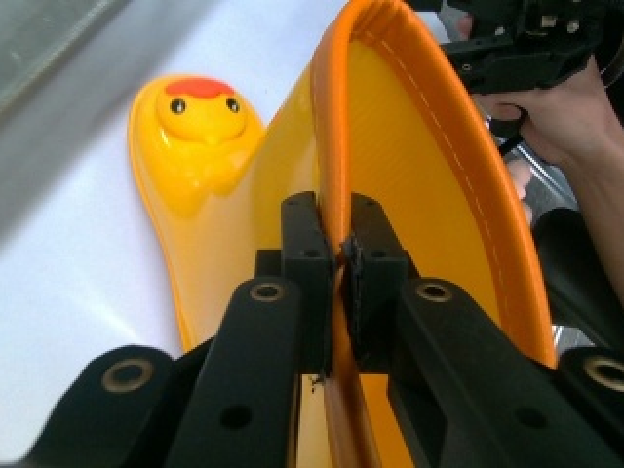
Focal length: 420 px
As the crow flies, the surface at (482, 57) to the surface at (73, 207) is 0.27 meters.
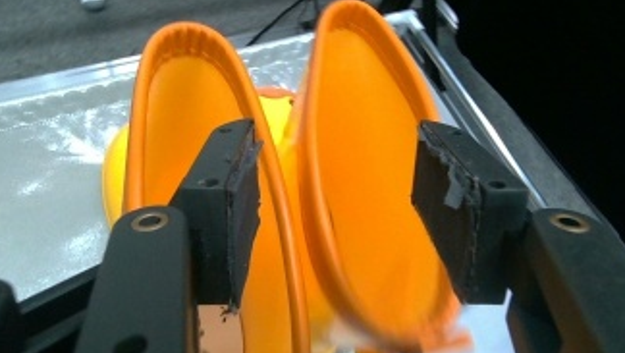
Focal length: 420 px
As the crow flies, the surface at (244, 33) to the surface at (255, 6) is 0.14 meters.
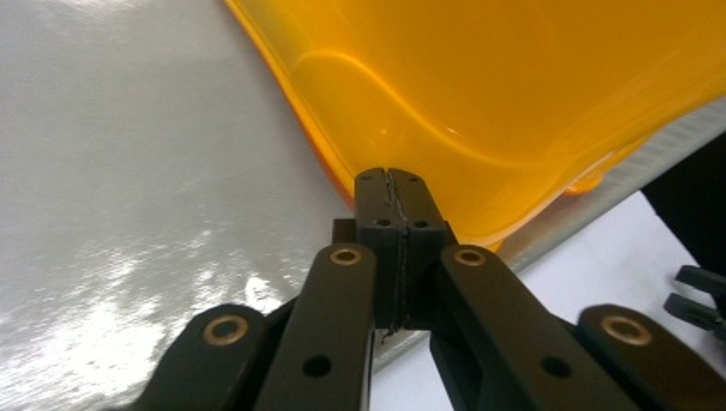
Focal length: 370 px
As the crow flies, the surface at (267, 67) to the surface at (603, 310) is 0.14 meters.
